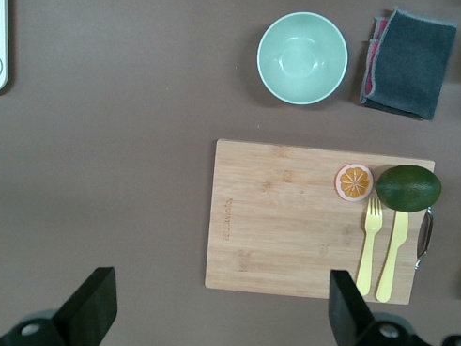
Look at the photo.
Query: lateral delta fingertips to the cutting board at pixel (305, 215)
In cm, please.
Result: From here, 9.9 centimetres right.
Query: Tell me how much farther the gripper must advance to line up with the cutting board at pixel (305, 215). In cm, please.
Result: That'd be 38.2 centimetres.
